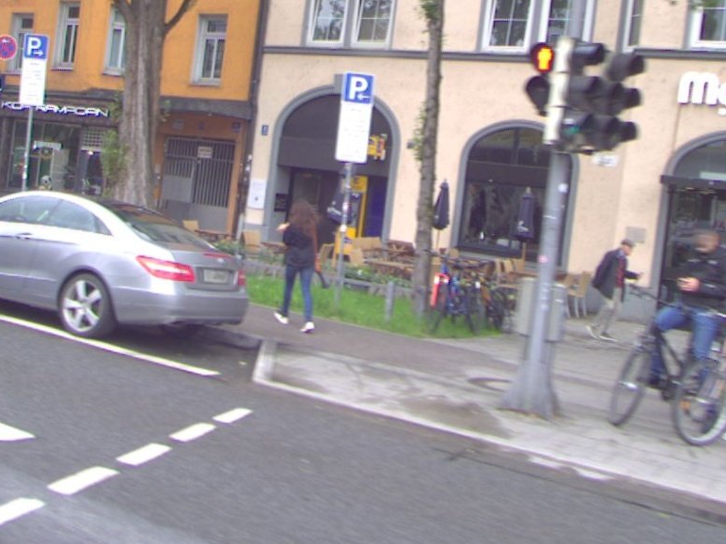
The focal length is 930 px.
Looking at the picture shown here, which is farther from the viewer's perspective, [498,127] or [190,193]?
[190,193]

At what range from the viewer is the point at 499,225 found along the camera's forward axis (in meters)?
26.0

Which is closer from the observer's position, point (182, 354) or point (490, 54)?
point (182, 354)

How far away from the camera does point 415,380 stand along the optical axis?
9.02 m

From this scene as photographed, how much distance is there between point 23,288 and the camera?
963 centimetres

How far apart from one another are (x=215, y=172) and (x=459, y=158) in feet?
24.1

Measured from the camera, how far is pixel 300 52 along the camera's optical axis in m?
23.3

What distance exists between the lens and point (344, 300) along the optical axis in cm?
1299

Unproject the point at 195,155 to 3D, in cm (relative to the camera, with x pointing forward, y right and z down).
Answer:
(2707, -498, -332)

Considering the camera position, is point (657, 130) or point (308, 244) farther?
point (657, 130)

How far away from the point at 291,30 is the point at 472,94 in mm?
5365

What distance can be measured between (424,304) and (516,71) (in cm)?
974

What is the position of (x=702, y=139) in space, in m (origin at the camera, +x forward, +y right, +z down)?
(17.89, 6.44, -2.44)

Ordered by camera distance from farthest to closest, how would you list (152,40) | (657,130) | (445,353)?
(657,130), (152,40), (445,353)

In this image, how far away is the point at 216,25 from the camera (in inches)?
1007

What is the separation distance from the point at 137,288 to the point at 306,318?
2.69m

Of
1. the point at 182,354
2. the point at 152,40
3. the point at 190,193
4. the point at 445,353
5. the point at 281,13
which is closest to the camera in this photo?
the point at 182,354

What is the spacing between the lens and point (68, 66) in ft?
84.0

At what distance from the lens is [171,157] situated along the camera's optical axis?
85.7 ft

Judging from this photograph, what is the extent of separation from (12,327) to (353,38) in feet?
49.9

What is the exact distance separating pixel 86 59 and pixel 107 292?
694 inches

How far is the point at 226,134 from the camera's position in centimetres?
2455

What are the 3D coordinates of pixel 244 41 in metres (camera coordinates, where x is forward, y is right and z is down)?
(24.28, -3.19, -5.91)
